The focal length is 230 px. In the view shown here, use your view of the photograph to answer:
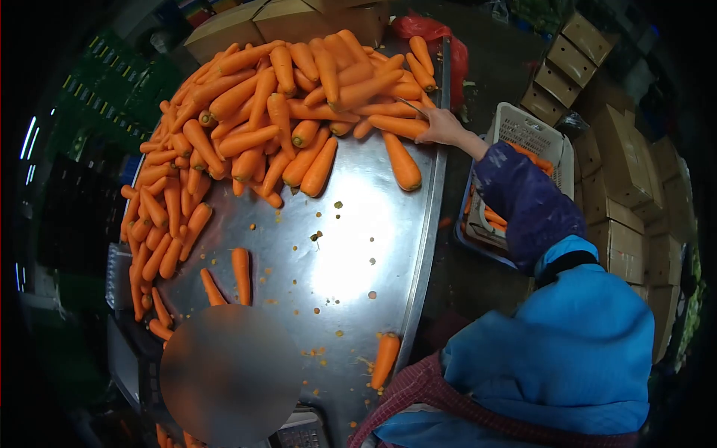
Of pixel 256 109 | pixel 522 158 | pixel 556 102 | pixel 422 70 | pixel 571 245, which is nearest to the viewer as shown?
pixel 571 245

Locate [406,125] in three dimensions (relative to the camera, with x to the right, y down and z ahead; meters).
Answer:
(0.086, -0.216, 0.444)

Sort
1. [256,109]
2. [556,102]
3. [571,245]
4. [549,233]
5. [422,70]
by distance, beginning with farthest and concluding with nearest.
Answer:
[556,102] → [422,70] → [256,109] → [549,233] → [571,245]

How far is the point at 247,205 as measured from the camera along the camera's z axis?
20.36 inches

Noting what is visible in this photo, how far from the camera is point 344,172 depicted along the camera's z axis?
19.67 inches

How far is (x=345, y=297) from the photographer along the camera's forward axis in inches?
17.81

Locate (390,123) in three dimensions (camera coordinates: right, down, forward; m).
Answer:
(0.053, -0.221, 0.446)

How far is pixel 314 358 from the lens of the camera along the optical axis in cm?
42.5

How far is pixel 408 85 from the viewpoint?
1.452 ft

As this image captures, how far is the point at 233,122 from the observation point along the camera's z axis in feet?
1.328

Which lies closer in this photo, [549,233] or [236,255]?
[549,233]

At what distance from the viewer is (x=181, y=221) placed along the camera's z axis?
1.480 feet

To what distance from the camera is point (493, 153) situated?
294 mm

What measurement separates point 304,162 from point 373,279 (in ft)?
0.937

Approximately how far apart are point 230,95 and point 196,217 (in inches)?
12.51

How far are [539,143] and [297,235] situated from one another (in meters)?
1.092

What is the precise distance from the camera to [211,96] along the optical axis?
0.351 m

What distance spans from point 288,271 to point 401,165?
0.324 meters

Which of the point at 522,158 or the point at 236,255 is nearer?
the point at 522,158

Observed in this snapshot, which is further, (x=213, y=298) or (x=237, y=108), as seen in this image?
(x=213, y=298)

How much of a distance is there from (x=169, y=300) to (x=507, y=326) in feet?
2.606

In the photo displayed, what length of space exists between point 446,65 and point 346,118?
1.161 ft

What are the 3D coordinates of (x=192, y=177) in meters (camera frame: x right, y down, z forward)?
(-0.435, -0.129, 0.449)
